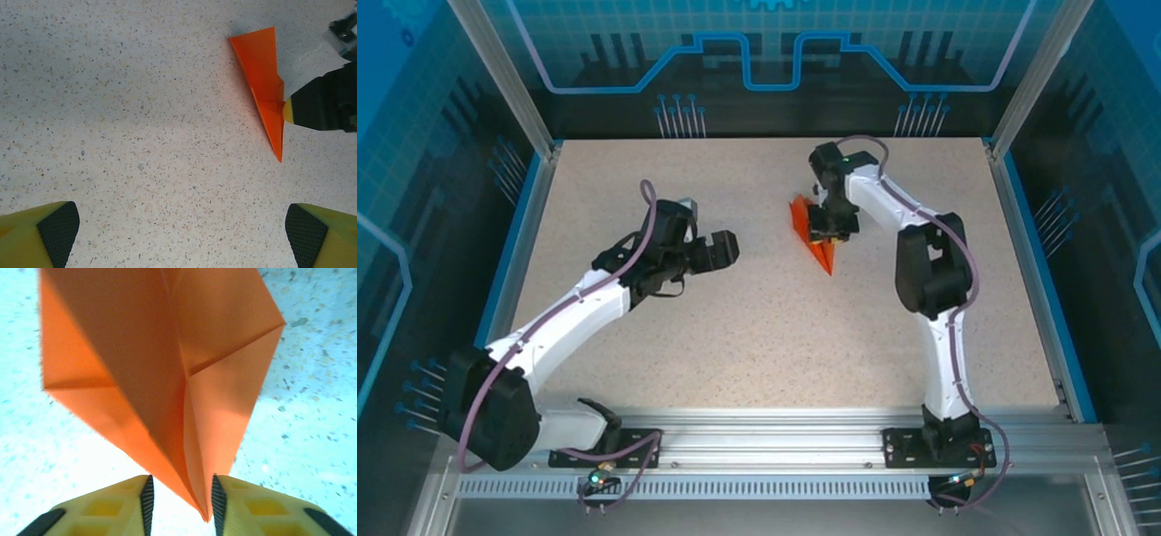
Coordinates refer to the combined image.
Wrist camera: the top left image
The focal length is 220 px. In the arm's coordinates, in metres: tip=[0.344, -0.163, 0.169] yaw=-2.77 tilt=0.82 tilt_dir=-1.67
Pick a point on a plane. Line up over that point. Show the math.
Plane: at (262, 73)
Going straight down, the gripper lands at: (117, 197)
Offset right in the image ≈ 0.191 m
Offset up in the image ≈ 0.173 m
Image right, in the arm's axes = (cos(yaw), sin(yaw)) = (cos(-2.77), sin(-2.77)) = (-0.932, -0.363)
Image up, in the arm's axes = (-sin(yaw), cos(yaw)) = (0.363, -0.932)
Move = offset right × image right + offset up × image up = 0.191 × (-0.932, -0.363) + 0.173 × (0.363, -0.932) = (-0.115, -0.231) m
Target = tip + move = (0.344, -0.163) + (-0.115, -0.231) = (0.229, -0.394) m
Length of the move = √((-0.115)² + (-0.231)²) = 0.258 m
Lined up before the move (within 0.02 m)? 0.258 ≥ 0.02, so no
